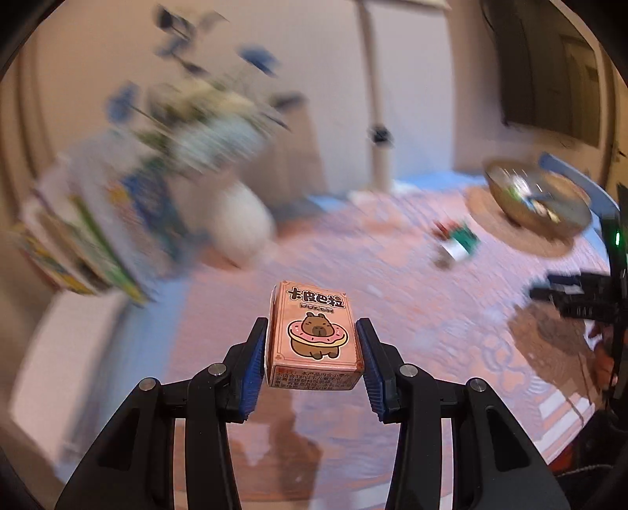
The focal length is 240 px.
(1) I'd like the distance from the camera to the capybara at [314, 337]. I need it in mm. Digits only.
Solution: 102
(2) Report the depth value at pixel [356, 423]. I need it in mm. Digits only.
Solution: 178
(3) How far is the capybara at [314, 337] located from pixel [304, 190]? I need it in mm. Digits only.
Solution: 448
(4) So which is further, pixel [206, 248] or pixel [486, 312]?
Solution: pixel [206, 248]
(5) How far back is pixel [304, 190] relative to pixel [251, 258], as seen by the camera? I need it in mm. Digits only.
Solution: 150
